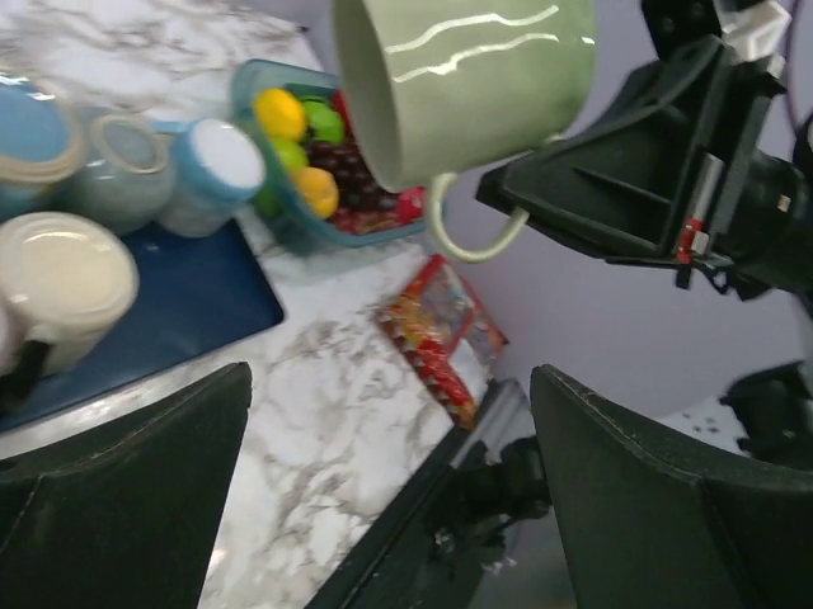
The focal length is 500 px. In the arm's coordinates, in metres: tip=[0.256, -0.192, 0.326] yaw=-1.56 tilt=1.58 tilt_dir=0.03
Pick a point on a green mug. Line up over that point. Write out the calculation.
Green mug: at (459, 85)
Where the gripper would land: (31, 561)
Gap right in the image ≈ -0.017 m (as if seen from straight overhead; perspective puts the point's pixel right of the landing spot)
Gap up in the image ≈ 0.093 m
Image right, in the arm's axes = (cos(yaw), sin(yaw)) = (cos(-1.56), sin(-1.56)) = (0.011, -1.000)
Image up, in the arm's axes = (-sin(yaw), cos(yaw)) = (1.000, 0.011)
Move = gap right × image right + gap up × image up = -0.017 × (0.011, -1.000) + 0.093 × (1.000, 0.011) = (0.093, 0.018) m
New position = tip + move = (0.256, -0.192) + (0.093, 0.018) = (0.349, -0.174) m
Distance to move = √(0.093² + 0.018²) = 0.095 m
Lined up already (within 0.02 m)? 0.095 ≥ 0.02, so no
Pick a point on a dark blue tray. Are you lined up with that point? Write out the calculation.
Dark blue tray: at (207, 297)
Where the gripper would land: (31, 561)
Gap right in the image ≈ 0.043 m
Gap up in the image ≈ 0.246 m
Image right, in the arm's axes = (cos(yaw), sin(yaw)) = (cos(-1.56), sin(-1.56)) = (0.011, -1.000)
Image up, in the arm's axes = (-sin(yaw), cos(yaw)) = (1.000, 0.011)
Move = gap right × image right + gap up × image up = 0.043 × (0.011, -1.000) + 0.246 × (1.000, 0.011) = (0.246, -0.040) m
New position = tip + move = (0.256, -0.192) + (0.246, -0.040) = (0.502, -0.232) m
Distance to move = √(0.246² + (-0.040)²) = 0.249 m
Lined up (within 0.02 m)? 0.249 ≥ 0.02, so no
